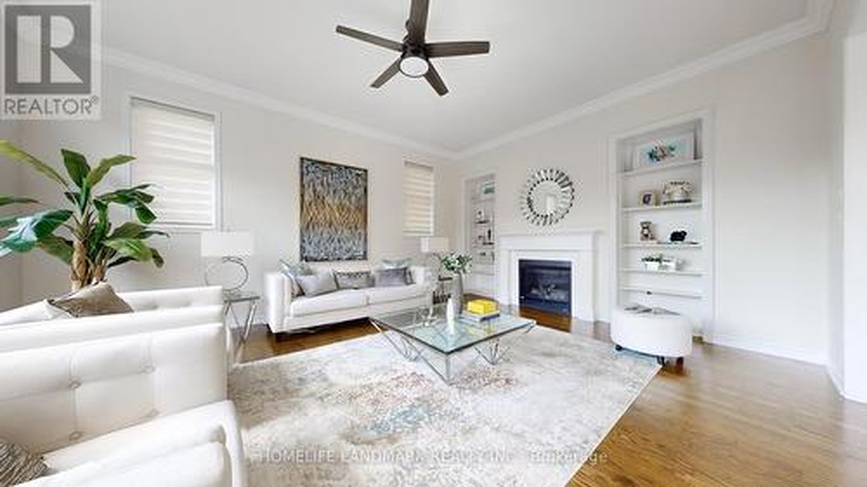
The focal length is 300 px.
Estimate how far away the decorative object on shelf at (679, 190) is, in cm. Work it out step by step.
Endpoints: (662, 192), (692, 192)
Actual span ≈ 33.9 cm
Span in pixels = 692 - 662 = 30 px
Distance from the camera = focal length · actual span / span in pixels = 300 · 33.9 / 30 = 339.0 cm
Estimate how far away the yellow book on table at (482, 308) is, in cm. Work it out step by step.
Endpoints: (466, 307), (497, 308)
Actual span ≈ 28.6 cm
Span in pixels = √((497 - 466)² + (308 - 307)²) = 31 px
Distance from the camera = focal length · actual span / span in pixels = 300 · 28.6 / 31 = 276.8 cm
